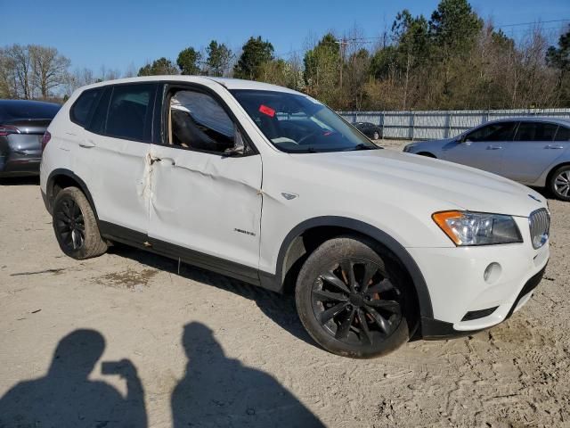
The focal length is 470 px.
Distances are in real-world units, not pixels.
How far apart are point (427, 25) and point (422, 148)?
43204mm

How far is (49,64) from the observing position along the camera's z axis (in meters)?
54.6

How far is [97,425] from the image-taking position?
7.96 feet

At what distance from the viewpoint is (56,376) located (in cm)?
285

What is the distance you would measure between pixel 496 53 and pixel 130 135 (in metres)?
44.3

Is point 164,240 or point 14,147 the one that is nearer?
point 164,240

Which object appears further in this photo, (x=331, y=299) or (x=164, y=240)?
(x=164, y=240)

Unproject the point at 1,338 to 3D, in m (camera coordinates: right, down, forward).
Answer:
(-1.98, 0.87, 3.30)

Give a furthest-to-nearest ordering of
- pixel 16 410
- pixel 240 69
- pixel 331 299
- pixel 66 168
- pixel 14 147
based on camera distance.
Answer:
pixel 240 69 > pixel 14 147 > pixel 66 168 > pixel 331 299 > pixel 16 410

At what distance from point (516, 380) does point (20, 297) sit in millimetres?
3845

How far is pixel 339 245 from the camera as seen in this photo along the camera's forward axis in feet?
9.80

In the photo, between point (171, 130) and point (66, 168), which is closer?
point (171, 130)

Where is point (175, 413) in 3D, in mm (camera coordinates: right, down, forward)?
(-585, 1067, 2541)

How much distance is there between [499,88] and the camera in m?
38.0

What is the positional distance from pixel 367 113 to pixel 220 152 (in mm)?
33842

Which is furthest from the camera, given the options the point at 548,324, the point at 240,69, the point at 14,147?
the point at 240,69

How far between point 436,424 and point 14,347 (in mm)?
2712

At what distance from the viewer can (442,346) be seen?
131 inches

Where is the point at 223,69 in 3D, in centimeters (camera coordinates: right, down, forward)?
(-714, -1682, 5544)

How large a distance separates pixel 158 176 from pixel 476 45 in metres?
45.9

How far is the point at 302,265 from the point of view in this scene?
10.8 feet

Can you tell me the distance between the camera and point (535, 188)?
33.8 ft

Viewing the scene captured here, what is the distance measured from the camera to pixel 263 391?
9.04 ft
